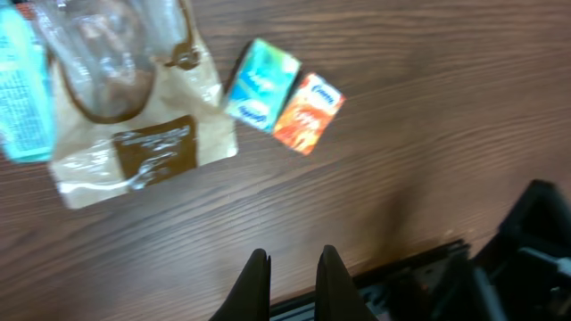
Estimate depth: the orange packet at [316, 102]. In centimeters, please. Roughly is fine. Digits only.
29

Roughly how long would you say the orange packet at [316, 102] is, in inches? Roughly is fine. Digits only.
3

